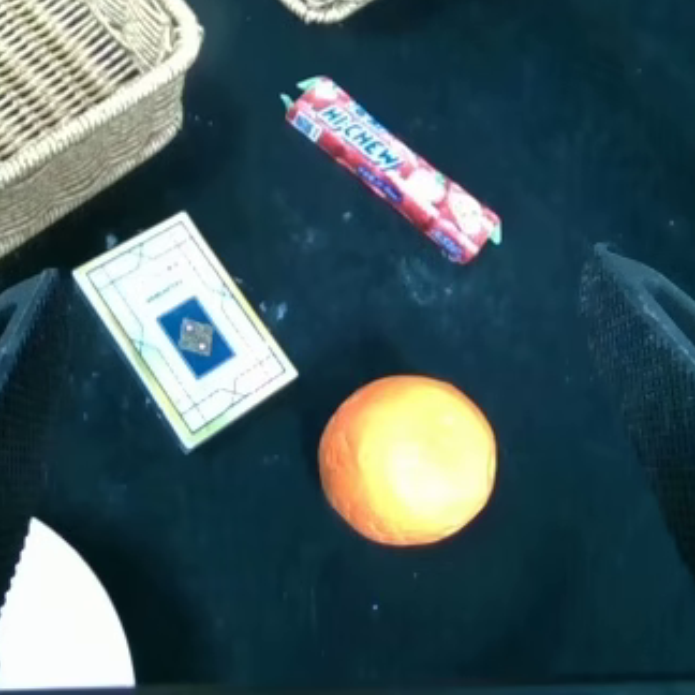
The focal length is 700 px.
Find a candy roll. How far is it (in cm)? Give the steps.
Location: (393, 142)
Opposite edges: (298, 94), (484, 246)
Span in the image = sqrt((484 - 298)**2 + (246 - 94)**2) = 240 px
True span ~ 12.5 cm
Depth = focal length * true span / span in the image = 700 * 12.5 / 240 = 36.5 cm
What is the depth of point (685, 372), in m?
0.090
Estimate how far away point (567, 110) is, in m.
0.423
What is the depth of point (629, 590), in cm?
33.4
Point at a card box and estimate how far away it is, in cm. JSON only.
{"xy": [183, 327], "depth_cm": 31.1}
